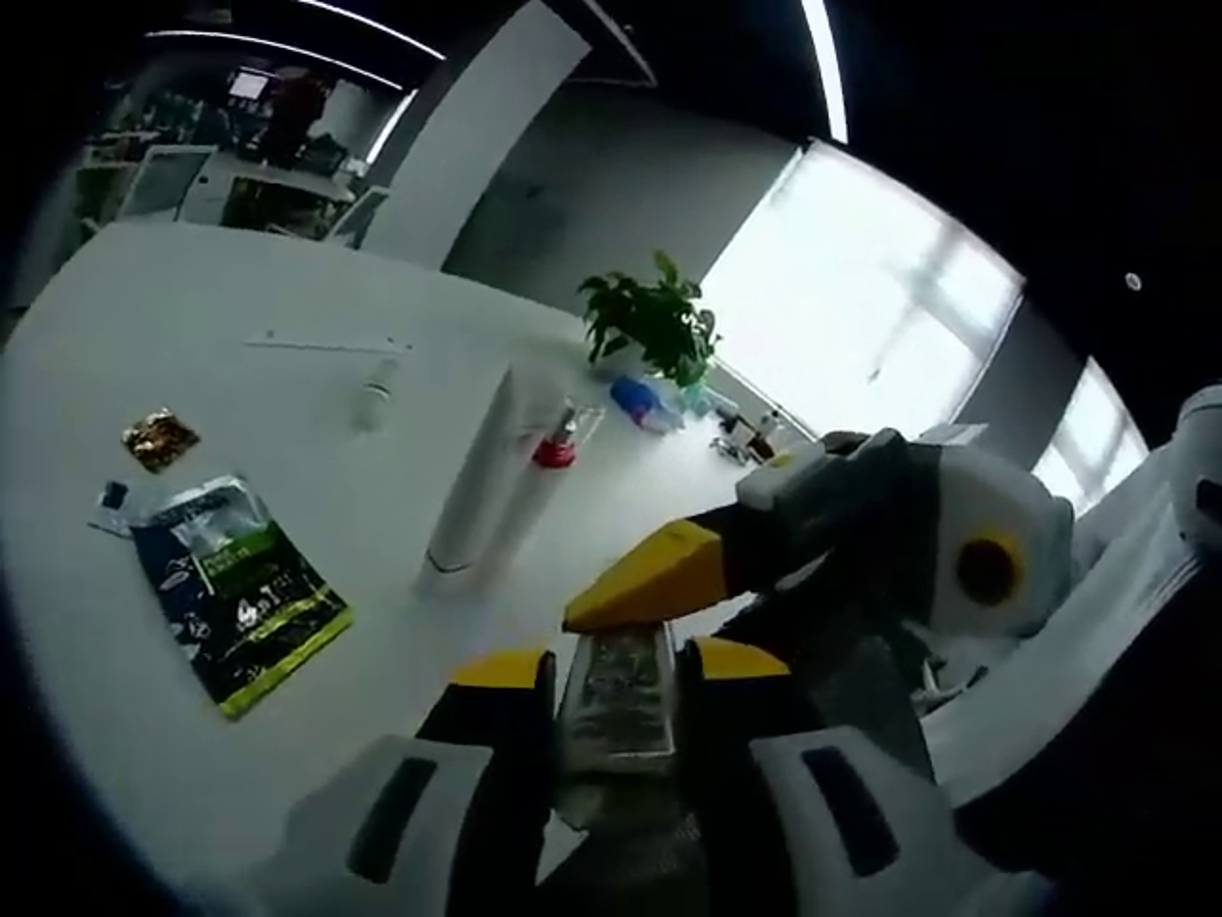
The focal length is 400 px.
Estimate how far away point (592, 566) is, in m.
0.399
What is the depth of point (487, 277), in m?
3.286
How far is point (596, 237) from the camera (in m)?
2.756
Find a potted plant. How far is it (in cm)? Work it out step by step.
Position in the image: (646, 325)
Edge pixels: (590, 351), (697, 309)
Size in pixels = sqrt((697 - 590)^2 + (351 - 309)^2) = 115 px
Physical size: about 29.9 cm
Depth = focal length * physical size / size in pixels = 400 * 29.9 / 115 = 104.0 cm
